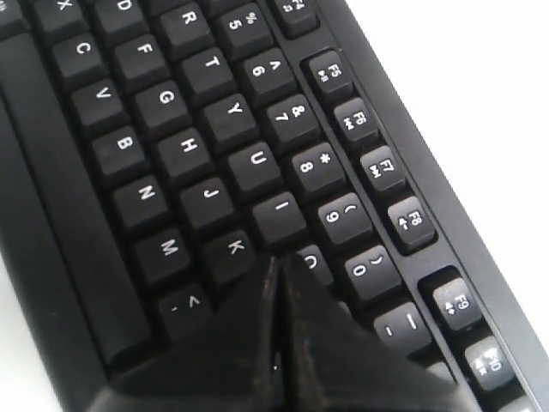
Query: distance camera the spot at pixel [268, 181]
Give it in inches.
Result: 5.4 inches.
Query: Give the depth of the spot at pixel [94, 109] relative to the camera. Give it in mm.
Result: 142 millimeters.
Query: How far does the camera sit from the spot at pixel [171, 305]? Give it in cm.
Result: 12.9 centimeters.
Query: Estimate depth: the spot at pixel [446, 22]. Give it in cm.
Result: 18.0 centimeters.
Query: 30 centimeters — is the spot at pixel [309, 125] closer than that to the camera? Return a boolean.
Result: True
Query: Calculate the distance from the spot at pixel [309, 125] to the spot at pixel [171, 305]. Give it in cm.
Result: 7.2 centimeters.
